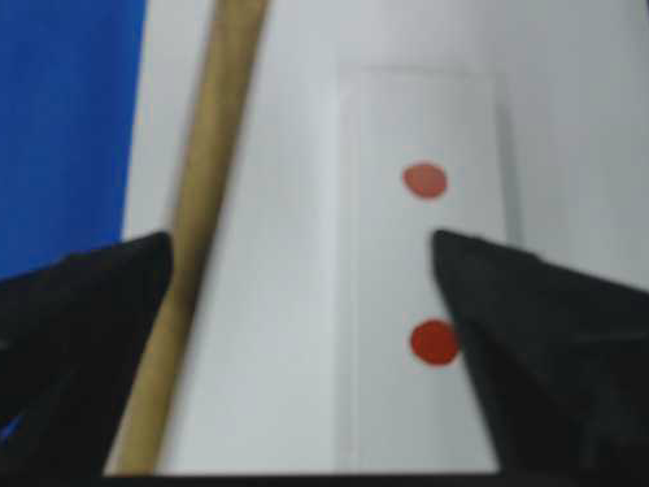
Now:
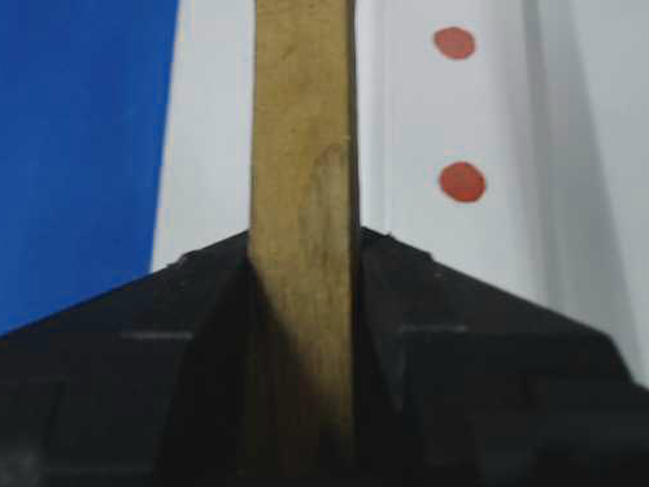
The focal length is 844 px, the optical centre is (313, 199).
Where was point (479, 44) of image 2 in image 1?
[451, 181]
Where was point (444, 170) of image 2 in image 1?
[415, 330]
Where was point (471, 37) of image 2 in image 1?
[443, 173]
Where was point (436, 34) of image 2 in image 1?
[406, 170]
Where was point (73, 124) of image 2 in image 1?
[16, 273]
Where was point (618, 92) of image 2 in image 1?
[602, 221]
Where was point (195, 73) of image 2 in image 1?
[148, 211]
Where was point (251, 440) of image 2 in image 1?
out of view
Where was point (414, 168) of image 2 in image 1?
[382, 325]
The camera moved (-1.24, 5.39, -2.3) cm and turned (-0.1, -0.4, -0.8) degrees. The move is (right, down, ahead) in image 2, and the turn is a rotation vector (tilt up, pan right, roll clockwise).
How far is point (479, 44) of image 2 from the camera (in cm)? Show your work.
In image 1: (451, 181)
Lens distortion: small
With the camera's turn undone = (451, 181) rotated by (0.1, 0.4, 0.8) degrees = (457, 181)
Parallax in y = 181 - 44 = 137 px
Pixels from centre = 181 - 199 = -18 px
Depth = (focal length * move down - pixels from centre * move ahead) / parallax = (844 * 5.39 - (-18) * (-2.3)) / 137 = (4549.16 - 41.4) / 137 = 4507.76 / 137 = 32.9 cm
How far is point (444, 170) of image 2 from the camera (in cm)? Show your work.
In image 1: (415, 330)
Lens distortion: small
With the camera's turn undone = (415, 330) rotated by (0.1, 0.4, 0.8) degrees = (419, 330)
Parallax in y = 330 - 170 = 160 px
Pixels from centre = 330 - 199 = 131 px
Depth = (focal length * move down - pixels from centre * move ahead) / parallax = (844 * 5.39 - 131 * (-2.3)) / 160 = (4549.16 - (-301.3)) / 160 = 4850.46 / 160 = 30.3 cm
